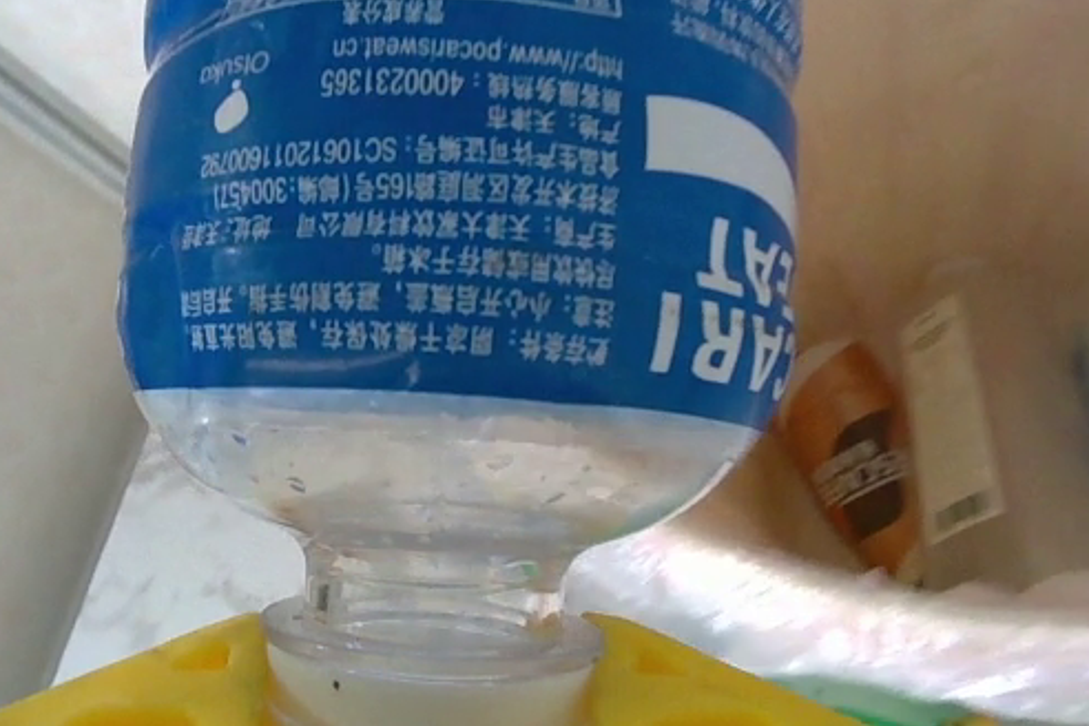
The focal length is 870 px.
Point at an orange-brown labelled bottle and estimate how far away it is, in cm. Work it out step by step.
Position in the image: (844, 415)
Edges: (816, 490), (909, 443)
Size in pixels = √((909 - 816)² + (490 - 443)²) = 104 px
Real size ≈ 4.7 cm
Depth = focal length · real size / size in pixels = 870 · 4.7 / 104 = 39.3 cm
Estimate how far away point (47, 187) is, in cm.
81.4
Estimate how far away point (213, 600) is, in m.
0.664
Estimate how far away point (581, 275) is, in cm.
7.1
